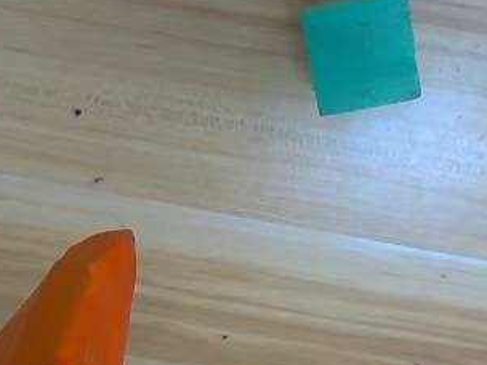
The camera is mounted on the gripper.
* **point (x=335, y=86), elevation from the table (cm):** 4.2
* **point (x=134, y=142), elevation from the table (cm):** 0.0
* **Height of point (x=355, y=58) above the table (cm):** 4.2
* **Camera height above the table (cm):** 28.7
